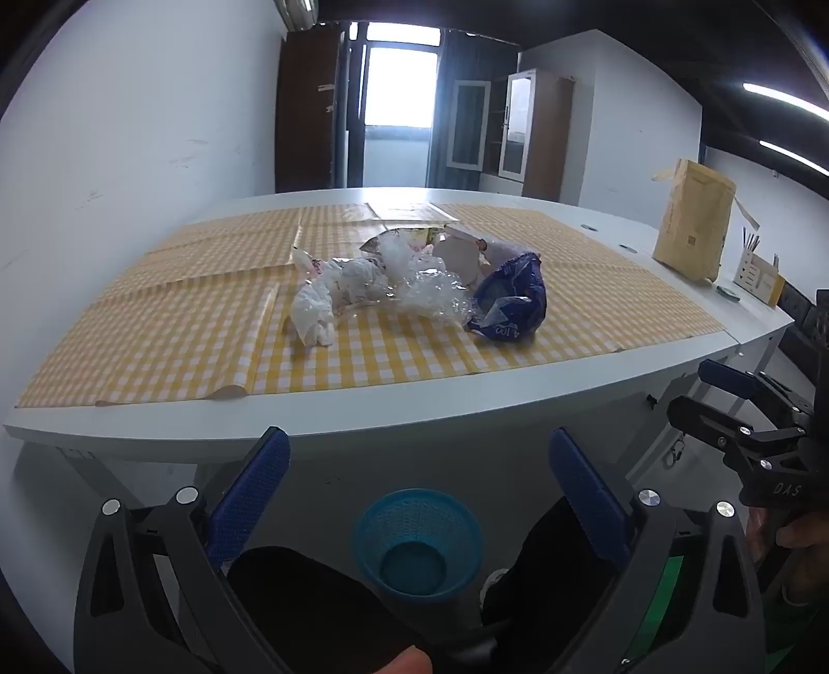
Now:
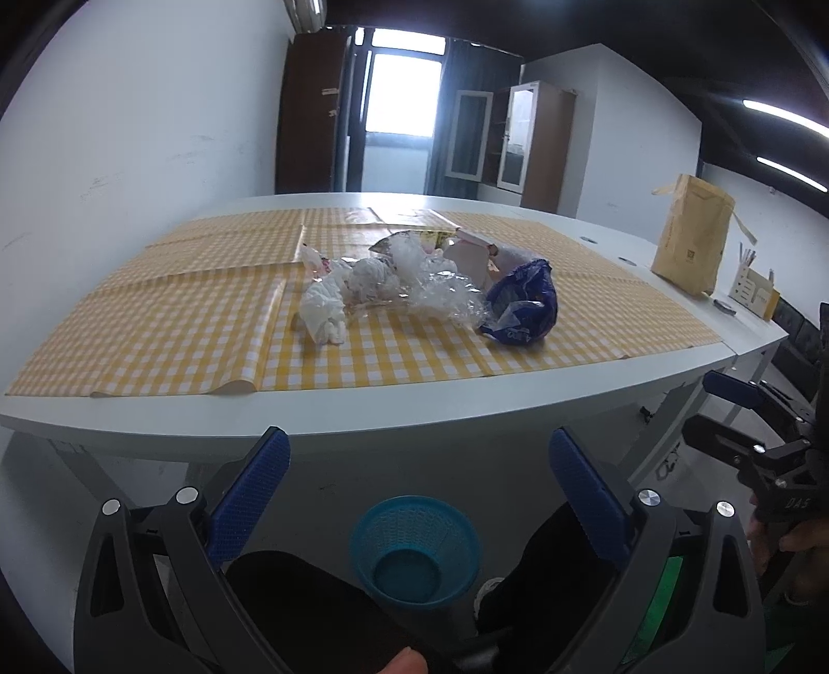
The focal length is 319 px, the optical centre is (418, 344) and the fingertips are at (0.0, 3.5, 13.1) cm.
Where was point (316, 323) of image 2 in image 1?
[305, 326]
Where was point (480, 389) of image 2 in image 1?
[465, 387]
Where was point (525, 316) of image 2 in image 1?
[512, 311]
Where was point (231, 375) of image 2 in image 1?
[224, 380]
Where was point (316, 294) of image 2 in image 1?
[305, 297]
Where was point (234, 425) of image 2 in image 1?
[230, 428]
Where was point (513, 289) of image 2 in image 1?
[502, 284]
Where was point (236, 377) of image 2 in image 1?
[229, 382]
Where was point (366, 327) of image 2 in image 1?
[355, 328]
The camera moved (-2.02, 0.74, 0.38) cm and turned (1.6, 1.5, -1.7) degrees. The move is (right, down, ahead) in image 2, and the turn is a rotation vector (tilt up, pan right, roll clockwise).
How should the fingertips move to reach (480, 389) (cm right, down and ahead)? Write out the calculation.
In image 1: (465, 387)
Lens distortion: small
With the camera's turn undone = (465, 387) rotated by (-1.6, -1.5, 1.7) degrees = (455, 397)
Parallax in x = 455 - 480 = -25 px
Pixels from centre = 455 - 418 = 37 px
Depth = (focal length * move right - pixels from centre * move ahead) / parallax = (319 * (-2.02) - 37 * 0.38) / (-25) = (-644.38 - 14.06) / (-25) = -658.44 / (-25) = 26.3 cm
Right of the camera = (x - centre x) * depth / focal length = (480 - 418) * 26.3 / 319 = 5.1 cm
Down from the camera = (y - centre y) * depth / focal length = (389 - 344) * 26.3 / 319 = 3.7 cm
From the fingertips = (right, down, depth) - fingertips = (5.1, 3.7, 26.3) - (0.0, 3.5, 13.1) = (5.1, 0.2, 13.2) cm
Would the fingertips close on that exact spot? no
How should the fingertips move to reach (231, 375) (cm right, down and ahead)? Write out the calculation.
In image 1: (224, 380)
Lens distortion: too large to triangulate
Depth by eye ≈ 21.8 cm
Right of the camera ≈ -14.6 cm
Down from the camera ≈ 2.4 cm
From the fingertips = (right, down, depth) - fingertips = (-14.6, 2.4, 21.8) - (0.0, 3.5, 13.1) = (-14.6, -1.1, 8.7) cm
Would the fingertips close on that exact spot? no
